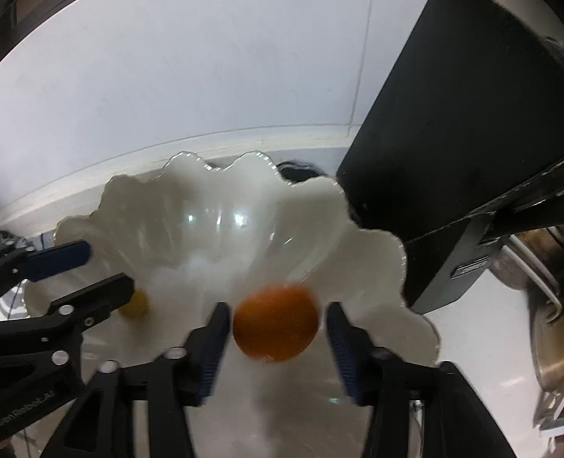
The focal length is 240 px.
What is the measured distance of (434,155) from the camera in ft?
0.344

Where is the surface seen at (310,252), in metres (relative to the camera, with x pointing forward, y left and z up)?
(0.174, -0.021, -0.017)

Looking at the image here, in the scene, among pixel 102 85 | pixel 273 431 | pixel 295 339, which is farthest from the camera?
pixel 102 85

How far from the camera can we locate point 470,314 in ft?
0.565

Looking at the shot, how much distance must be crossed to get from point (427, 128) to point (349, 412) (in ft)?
0.562

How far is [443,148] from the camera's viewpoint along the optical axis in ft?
0.317

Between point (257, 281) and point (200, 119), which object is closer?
point (257, 281)

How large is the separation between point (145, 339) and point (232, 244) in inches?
4.20

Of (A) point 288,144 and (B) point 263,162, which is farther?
(A) point 288,144

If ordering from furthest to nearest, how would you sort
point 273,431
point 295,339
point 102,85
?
point 102,85
point 273,431
point 295,339

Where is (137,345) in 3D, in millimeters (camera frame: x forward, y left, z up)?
(146, 113, -90)

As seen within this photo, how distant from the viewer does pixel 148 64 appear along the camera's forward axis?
145 mm

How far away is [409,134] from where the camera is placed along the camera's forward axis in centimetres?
12.2

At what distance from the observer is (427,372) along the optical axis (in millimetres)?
63

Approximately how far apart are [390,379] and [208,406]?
132mm

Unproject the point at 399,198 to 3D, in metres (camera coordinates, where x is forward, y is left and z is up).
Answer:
(0.144, -0.078, 0.021)

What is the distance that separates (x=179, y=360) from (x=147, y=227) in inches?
5.81

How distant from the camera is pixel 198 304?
6.78 inches

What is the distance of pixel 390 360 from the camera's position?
68 mm

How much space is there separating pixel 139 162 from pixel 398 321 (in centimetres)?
27.0

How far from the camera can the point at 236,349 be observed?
0.504 ft

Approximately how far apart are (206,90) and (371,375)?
0.233 m
